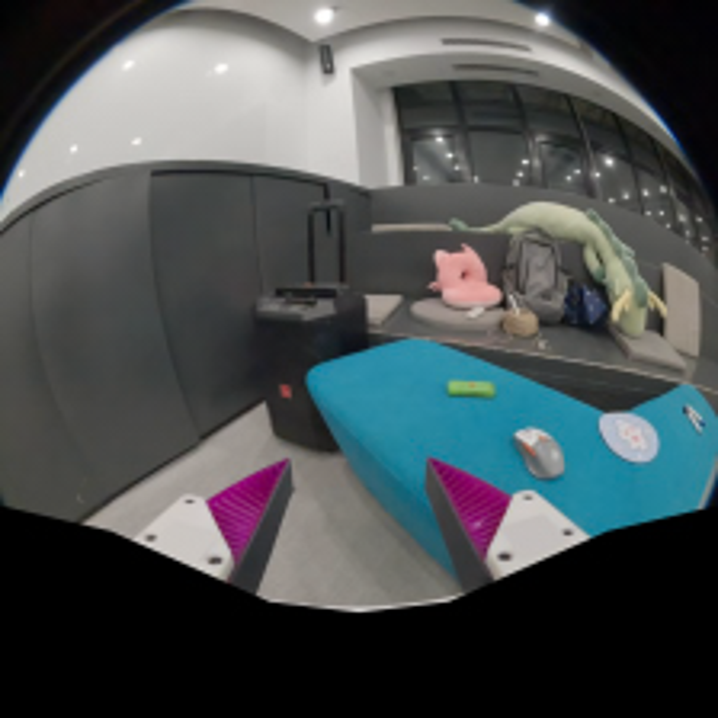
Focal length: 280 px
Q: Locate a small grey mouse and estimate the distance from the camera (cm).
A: column 536, row 450, 37.1 cm
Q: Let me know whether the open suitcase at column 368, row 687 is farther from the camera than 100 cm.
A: Not in frame.
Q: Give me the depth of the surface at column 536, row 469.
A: 35.7 cm.
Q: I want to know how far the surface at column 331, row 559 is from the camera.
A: 63.7 cm.
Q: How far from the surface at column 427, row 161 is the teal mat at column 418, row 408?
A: 279.1 cm.
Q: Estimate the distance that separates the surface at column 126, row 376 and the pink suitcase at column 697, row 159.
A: Not in this picture.
